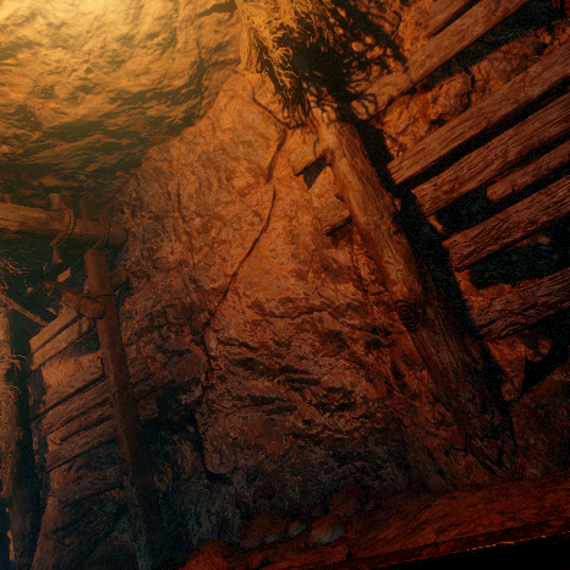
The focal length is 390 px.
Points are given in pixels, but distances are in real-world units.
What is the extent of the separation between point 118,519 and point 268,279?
4026 millimetres

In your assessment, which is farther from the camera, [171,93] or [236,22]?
[171,93]

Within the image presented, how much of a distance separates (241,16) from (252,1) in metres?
0.20

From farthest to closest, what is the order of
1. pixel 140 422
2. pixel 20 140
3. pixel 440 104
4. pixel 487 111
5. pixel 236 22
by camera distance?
pixel 140 422 > pixel 20 140 > pixel 236 22 > pixel 440 104 > pixel 487 111

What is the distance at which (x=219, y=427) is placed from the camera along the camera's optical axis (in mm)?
4471

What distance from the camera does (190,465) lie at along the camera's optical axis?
4673 millimetres

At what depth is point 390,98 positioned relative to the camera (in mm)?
3193

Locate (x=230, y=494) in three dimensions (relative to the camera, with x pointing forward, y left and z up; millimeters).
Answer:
(4153, 546, -2093)

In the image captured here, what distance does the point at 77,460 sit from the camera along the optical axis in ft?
19.1

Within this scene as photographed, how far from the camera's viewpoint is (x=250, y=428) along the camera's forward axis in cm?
431

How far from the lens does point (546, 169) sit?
258 centimetres

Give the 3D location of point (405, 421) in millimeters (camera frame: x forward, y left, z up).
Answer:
(3217, -962, -1070)

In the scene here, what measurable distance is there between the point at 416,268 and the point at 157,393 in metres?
3.70

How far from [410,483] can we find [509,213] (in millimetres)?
2250

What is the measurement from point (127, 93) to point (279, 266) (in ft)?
8.17

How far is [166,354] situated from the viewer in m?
4.99

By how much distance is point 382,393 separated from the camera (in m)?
3.50

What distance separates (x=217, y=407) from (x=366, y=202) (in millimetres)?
2907

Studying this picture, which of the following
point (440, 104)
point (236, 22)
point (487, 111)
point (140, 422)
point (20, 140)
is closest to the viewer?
point (487, 111)

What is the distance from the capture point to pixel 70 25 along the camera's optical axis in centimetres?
328

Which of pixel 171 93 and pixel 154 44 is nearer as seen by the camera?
pixel 154 44

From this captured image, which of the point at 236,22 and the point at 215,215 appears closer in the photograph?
the point at 236,22

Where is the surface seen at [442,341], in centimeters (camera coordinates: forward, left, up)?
(260, -103, -36)
